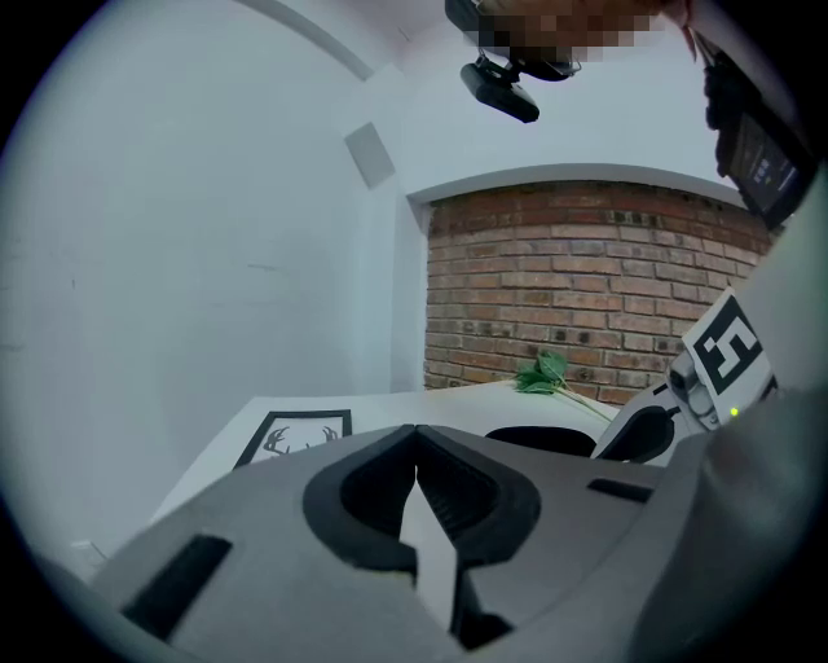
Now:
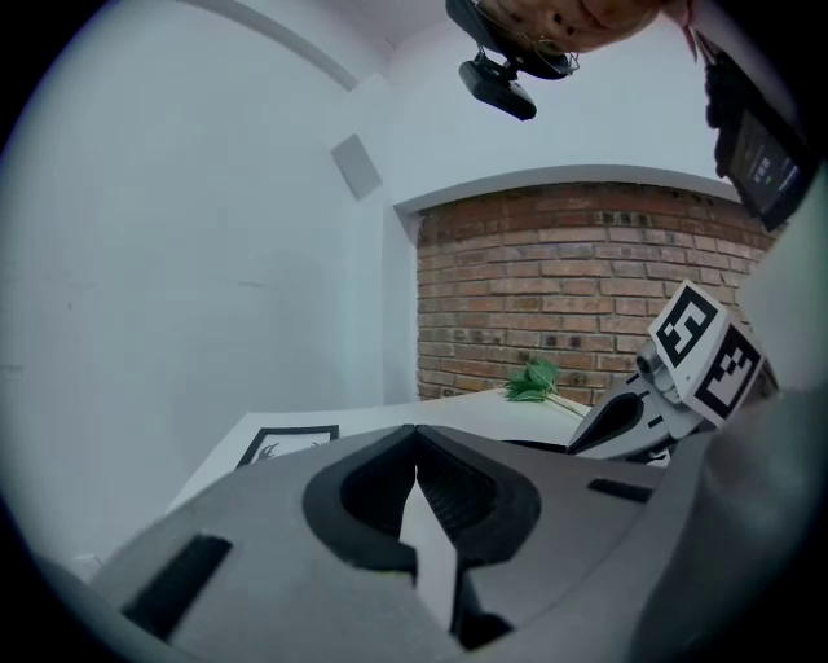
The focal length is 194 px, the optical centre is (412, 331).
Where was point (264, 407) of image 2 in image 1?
[270, 391]
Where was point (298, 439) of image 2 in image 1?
[308, 423]
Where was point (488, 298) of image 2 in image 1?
[499, 291]
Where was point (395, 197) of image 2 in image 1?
[407, 187]
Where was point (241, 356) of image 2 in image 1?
[249, 340]
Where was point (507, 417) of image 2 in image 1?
[516, 409]
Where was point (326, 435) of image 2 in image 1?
[338, 420]
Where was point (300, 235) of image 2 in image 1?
[313, 220]
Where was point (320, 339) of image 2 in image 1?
[329, 326]
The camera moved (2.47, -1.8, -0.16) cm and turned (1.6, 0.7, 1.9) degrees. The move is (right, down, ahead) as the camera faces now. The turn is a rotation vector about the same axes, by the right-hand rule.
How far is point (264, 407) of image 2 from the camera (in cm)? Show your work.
Match in image 1: (270, 391)
Lens distortion: too large to triangulate
Depth by eye: about 44.7 cm
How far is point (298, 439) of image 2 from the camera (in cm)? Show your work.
Match in image 1: (308, 423)
Lens distortion: too large to triangulate
Depth by eye: about 28.6 cm
